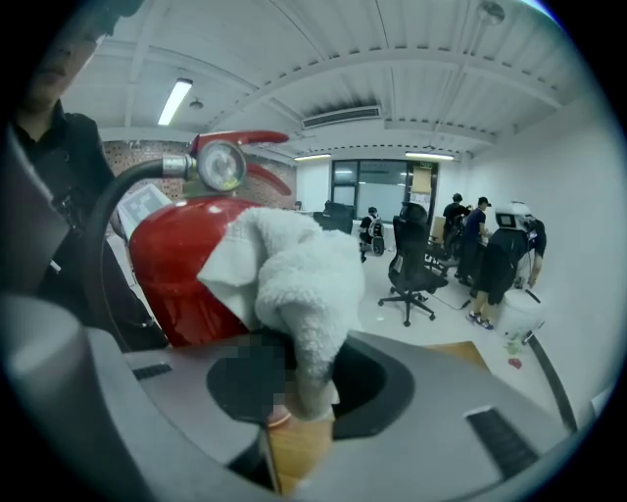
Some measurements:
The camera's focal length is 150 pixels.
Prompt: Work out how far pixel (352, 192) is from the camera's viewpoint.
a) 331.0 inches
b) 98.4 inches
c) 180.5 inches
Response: c

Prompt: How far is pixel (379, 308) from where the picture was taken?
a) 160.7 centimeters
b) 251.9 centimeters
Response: a

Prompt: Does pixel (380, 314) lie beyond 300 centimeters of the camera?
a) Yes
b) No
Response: b

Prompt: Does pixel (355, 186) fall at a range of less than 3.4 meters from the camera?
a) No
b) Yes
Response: a

